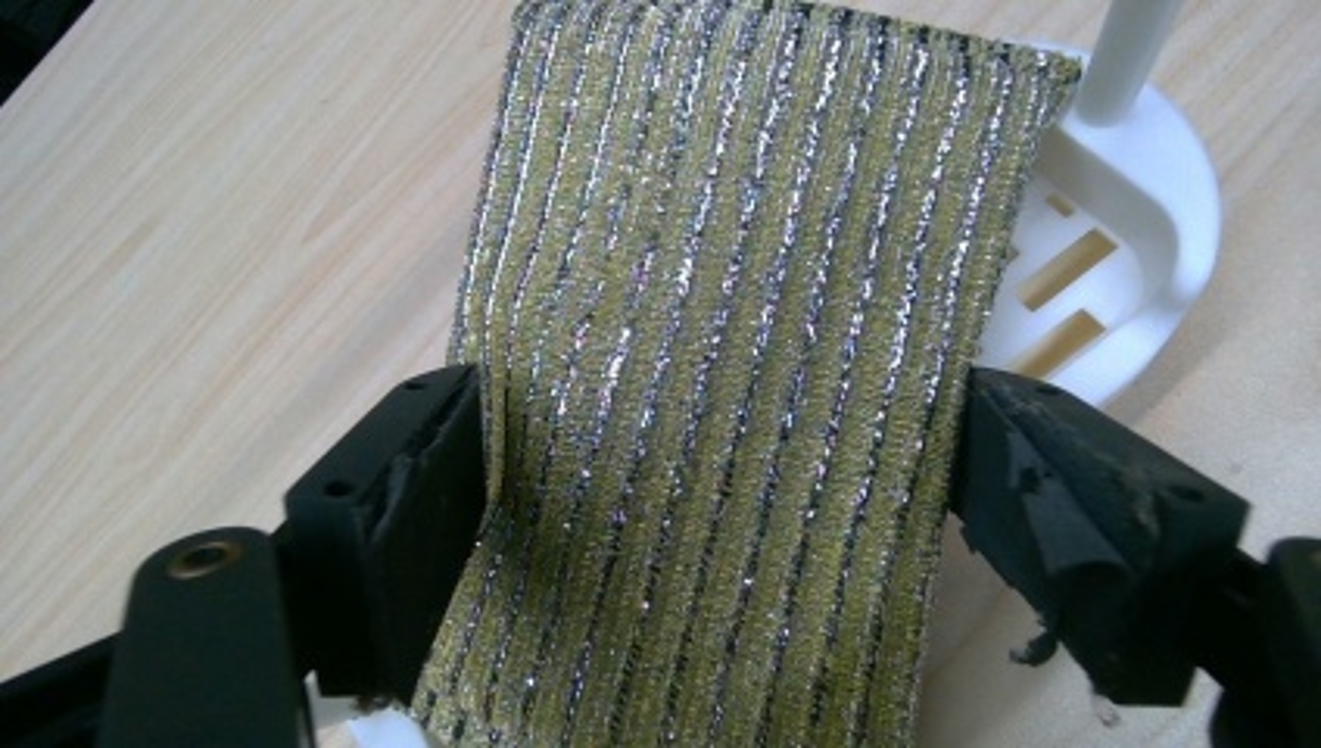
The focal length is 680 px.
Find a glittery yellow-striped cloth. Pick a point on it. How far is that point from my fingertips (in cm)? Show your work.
Where the fingertips would meet: pixel (718, 419), depth ≈ 11.4 cm
Glittery yellow-striped cloth: pixel (764, 157), depth ≈ 9.0 cm
Forward = object depth − fingertip depth = 9.0 − 11.4 = -2.4 cm
Right of the fingertips ≈ 0.4 cm
Down from the fingertips ≈ -3.6 cm
Distance = √(forward² + right² + down²) = √((-2.4)² + 0.4² + (-3.6)²) = 4.3 cm
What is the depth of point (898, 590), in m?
0.09
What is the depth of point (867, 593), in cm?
8.5
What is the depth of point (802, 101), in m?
0.09
